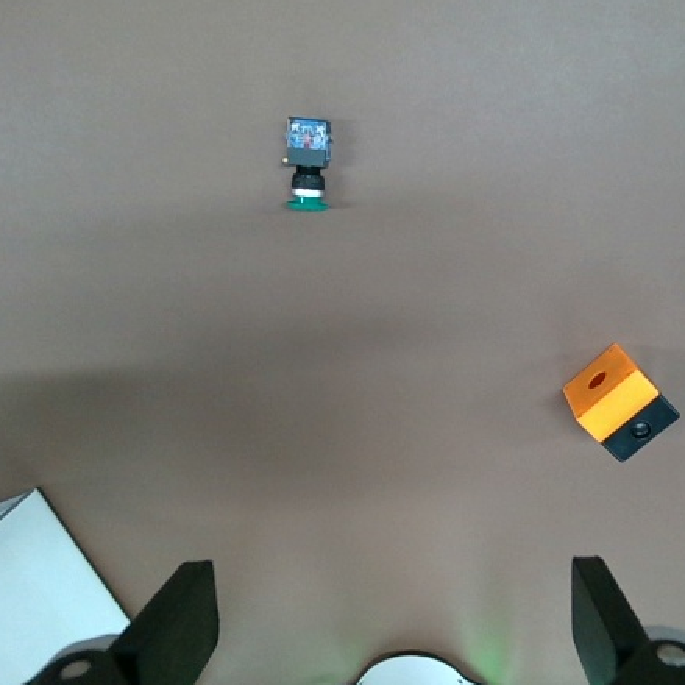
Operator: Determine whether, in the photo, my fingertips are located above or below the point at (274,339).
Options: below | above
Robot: below
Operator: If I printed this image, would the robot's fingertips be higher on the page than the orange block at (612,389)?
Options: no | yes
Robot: no
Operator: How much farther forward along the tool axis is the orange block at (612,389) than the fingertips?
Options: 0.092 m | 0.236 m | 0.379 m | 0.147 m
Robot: 0.379 m
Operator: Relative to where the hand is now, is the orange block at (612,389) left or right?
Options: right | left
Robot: right
